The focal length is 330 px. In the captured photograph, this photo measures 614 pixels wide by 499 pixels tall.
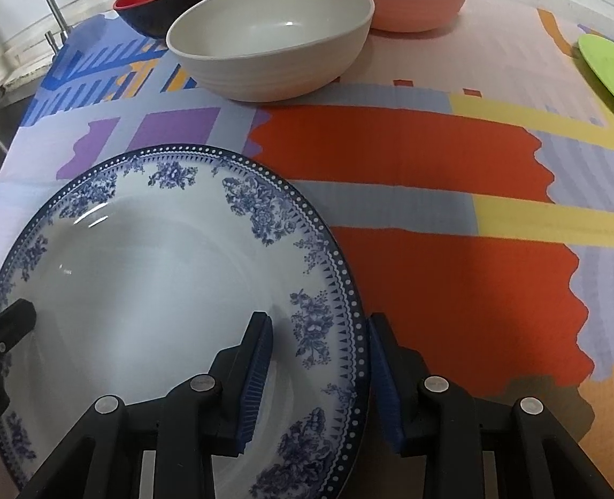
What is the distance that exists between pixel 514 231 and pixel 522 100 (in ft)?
0.388

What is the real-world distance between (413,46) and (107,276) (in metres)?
0.262

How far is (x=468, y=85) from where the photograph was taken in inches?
7.46

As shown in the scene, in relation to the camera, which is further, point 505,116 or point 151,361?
point 505,116

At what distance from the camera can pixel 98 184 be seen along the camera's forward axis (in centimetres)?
16.3

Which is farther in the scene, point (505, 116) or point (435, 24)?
point (435, 24)

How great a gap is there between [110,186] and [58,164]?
9.2cm

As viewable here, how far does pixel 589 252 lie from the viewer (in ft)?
0.422

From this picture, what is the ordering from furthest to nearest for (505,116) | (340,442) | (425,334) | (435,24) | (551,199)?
(435,24), (505,116), (551,199), (425,334), (340,442)

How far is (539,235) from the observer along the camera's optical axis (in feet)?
0.449

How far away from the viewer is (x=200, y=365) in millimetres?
123

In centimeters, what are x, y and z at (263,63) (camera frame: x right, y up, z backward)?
(-2.1, 8.7, -13.7)

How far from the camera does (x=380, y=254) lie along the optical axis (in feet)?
0.463

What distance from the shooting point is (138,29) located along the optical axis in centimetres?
21.2

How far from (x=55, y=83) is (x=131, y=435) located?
1.332ft

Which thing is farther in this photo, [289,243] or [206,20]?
[206,20]

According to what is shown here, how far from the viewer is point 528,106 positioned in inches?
7.03

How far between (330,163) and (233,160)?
0.162 feet

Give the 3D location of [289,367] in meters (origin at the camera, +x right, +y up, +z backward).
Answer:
(-0.007, -0.043, -0.114)

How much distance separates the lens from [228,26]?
0.642ft

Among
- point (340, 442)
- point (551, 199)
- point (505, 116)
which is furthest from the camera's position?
point (505, 116)

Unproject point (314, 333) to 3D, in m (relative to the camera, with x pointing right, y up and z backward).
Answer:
(0.003, -0.030, -0.116)

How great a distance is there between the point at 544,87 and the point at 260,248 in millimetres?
250
